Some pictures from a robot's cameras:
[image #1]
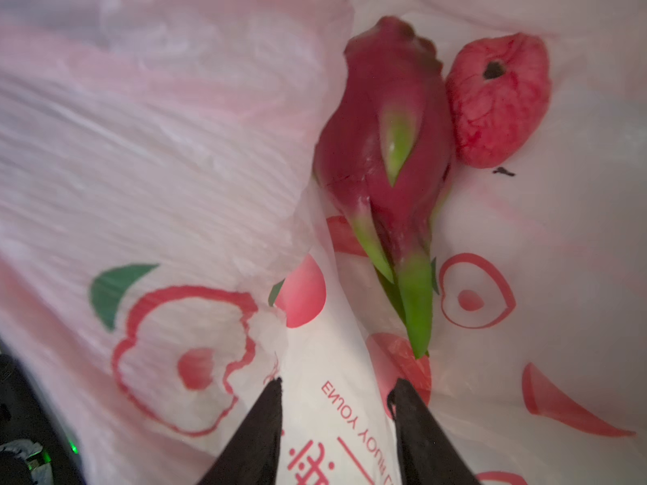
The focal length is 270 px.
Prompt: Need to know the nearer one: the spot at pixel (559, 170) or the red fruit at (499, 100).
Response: red fruit at (499, 100)

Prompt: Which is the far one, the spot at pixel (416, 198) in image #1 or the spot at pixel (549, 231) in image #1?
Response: spot at pixel (549, 231) in image #1

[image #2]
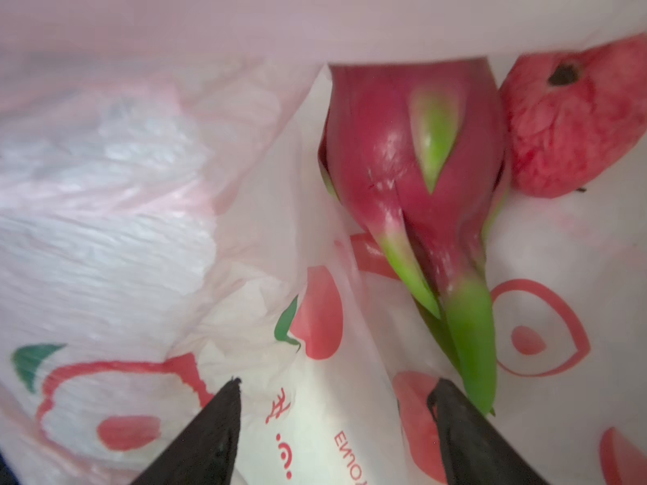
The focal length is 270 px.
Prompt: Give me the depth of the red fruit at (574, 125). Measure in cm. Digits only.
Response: 10.8

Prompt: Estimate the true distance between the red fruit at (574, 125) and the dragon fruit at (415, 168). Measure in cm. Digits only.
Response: 7.6

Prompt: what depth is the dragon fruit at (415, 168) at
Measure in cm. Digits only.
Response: 9.9

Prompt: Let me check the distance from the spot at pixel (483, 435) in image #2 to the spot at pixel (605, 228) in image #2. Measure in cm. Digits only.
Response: 14.4

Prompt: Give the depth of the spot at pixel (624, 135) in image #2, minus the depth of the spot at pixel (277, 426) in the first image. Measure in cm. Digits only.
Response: 2.5

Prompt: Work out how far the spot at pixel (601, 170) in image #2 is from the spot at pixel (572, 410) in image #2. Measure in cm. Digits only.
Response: 11.0

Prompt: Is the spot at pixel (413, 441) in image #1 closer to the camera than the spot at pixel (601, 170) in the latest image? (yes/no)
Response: Yes

